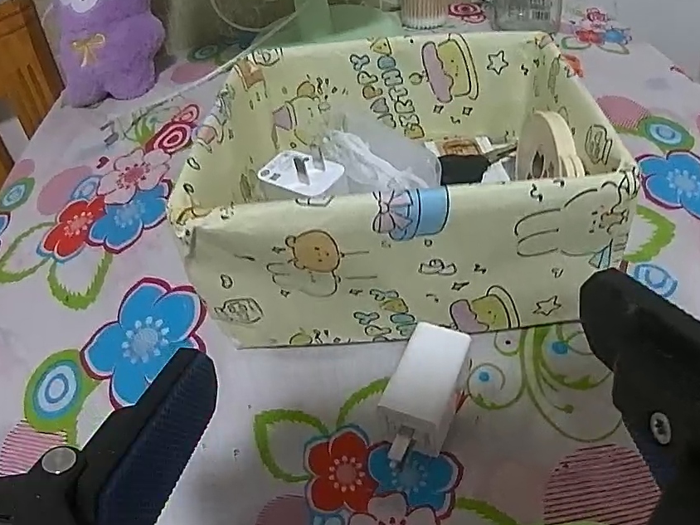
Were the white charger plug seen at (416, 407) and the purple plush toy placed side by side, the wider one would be the purple plush toy.
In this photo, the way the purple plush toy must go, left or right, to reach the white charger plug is right.
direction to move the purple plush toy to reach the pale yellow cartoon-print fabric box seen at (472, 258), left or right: right
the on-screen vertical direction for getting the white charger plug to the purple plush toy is up
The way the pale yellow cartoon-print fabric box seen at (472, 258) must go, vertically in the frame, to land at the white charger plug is down.
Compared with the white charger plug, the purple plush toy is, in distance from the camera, farther.
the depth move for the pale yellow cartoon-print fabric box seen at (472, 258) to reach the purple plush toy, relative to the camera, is farther
